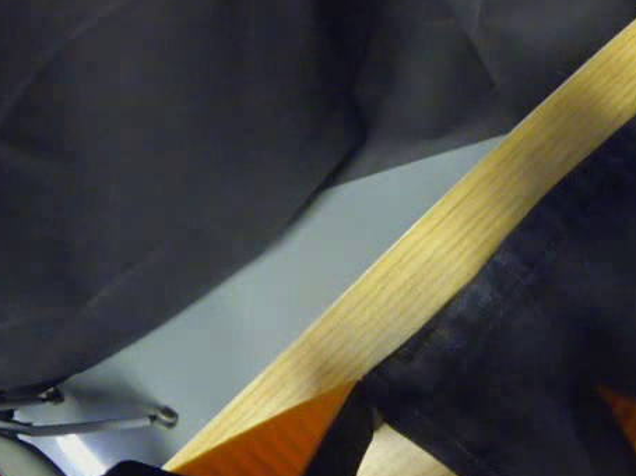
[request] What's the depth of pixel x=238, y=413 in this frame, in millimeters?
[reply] 169 millimeters
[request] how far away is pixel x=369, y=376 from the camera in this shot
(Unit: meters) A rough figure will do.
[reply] 0.15 meters
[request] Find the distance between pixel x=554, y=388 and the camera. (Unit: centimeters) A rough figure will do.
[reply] 12 centimeters
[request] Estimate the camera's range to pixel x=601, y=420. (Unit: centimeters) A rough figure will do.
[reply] 10 centimeters
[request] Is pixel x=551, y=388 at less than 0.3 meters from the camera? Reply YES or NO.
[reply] YES
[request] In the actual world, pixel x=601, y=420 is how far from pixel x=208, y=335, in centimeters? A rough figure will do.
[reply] 88 centimeters
